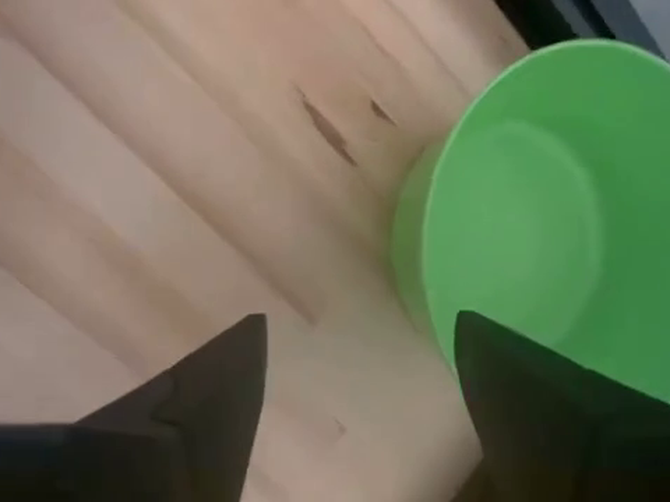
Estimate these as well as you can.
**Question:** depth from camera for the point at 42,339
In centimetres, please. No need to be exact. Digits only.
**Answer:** 13

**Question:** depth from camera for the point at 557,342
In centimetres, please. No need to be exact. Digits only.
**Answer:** 18

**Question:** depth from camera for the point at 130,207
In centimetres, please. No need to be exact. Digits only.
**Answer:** 14

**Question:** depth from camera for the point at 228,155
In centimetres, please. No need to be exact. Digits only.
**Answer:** 15

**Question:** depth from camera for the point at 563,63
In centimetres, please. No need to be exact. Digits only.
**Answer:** 14

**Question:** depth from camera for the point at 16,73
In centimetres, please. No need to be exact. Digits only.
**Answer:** 13

